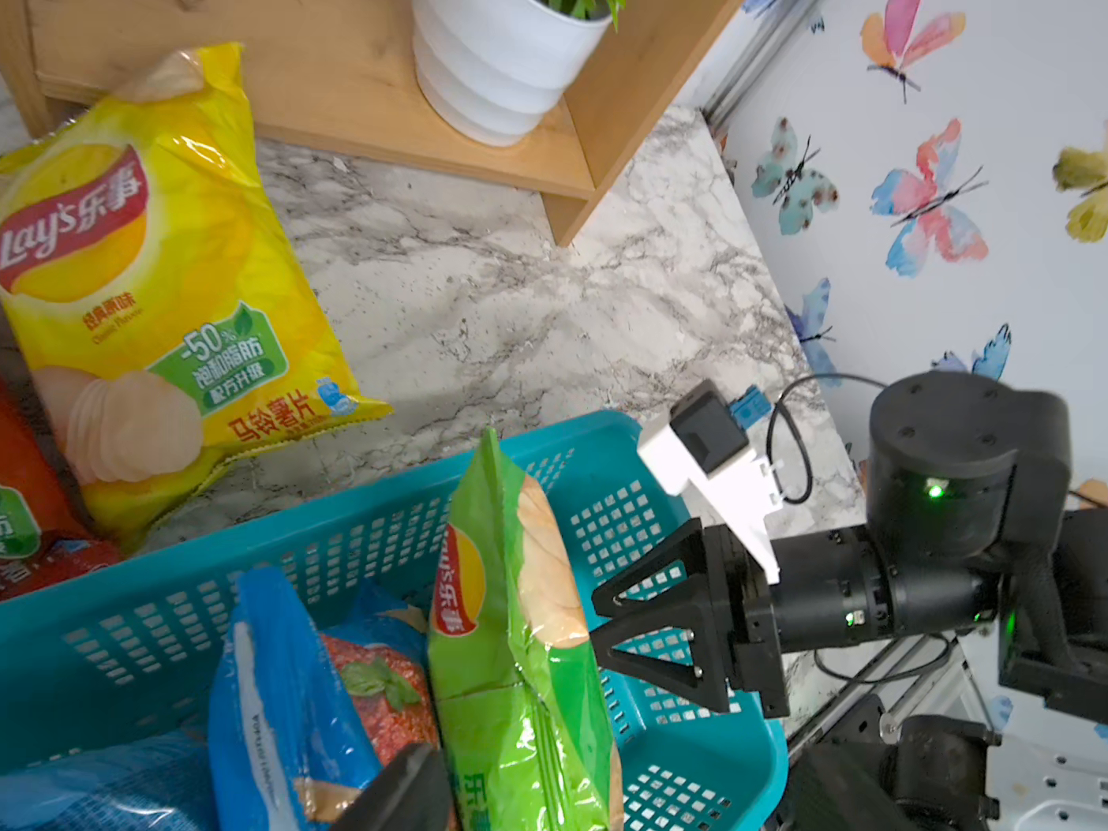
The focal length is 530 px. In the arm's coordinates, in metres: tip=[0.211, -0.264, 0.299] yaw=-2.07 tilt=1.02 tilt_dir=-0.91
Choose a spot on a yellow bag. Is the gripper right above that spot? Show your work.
Yellow bag: pixel (159, 290)
Where the gripper would land: (354, 742)
Offset right in the image: about -0.130 m
Offset up in the image: about 0.175 m
Image right, in the arm's axes = (cos(yaw), sin(yaw)) = (cos(-2.07), sin(-2.07)) = (-0.479, -0.878)
Image up, in the arm's axes = (-sin(yaw), cos(yaw)) = (0.878, -0.479)
Move = offset right * image right + offset up * image up = -0.130 * (-0.479, -0.878) + 0.175 * (0.878, -0.479) = (0.216, 0.030) m
New position = tip + move = (0.211, -0.264) + (0.216, 0.030) = (0.427, -0.234) m
Length of the move = sqrt(0.216^2 + 0.030^2) = 0.218 m
Lined up (within 0.02 m)? 0.218 >= 0.02, so no
